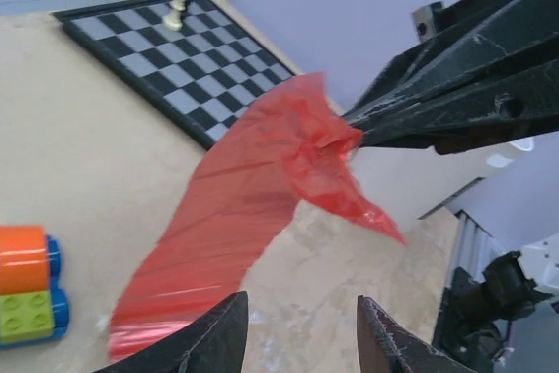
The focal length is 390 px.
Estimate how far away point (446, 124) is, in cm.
16.3
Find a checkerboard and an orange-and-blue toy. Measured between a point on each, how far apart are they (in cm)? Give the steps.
Checkerboard: pixel (202, 71), depth ~ 58.4 cm
Orange-and-blue toy: pixel (34, 302), depth ~ 28.8 cm
Gap across the image ~ 30.6 cm
Depth gap = 58.4 - 28.8 = 29.6 cm
Distance = sqrt(gap across the image**2 + depth gap**2) = sqrt(30.6**2 + 29.6**2) = 42.6 cm
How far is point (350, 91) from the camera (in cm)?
82.6
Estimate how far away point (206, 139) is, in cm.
51.5
